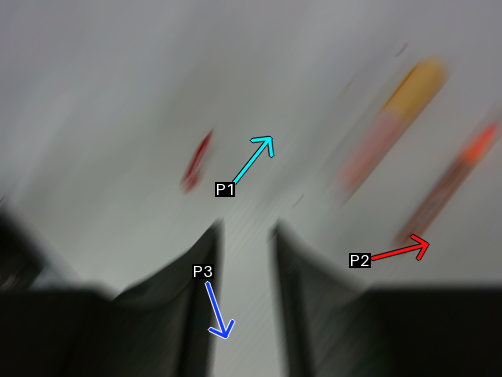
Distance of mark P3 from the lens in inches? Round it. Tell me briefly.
Close to 10 inches.
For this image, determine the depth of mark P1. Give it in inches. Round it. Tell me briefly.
10 inches from the camera.
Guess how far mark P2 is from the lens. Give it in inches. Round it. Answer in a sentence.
The camera is 9 inches from mark P2.
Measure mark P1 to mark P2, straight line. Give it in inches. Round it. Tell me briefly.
About 6 inches, straight-line.
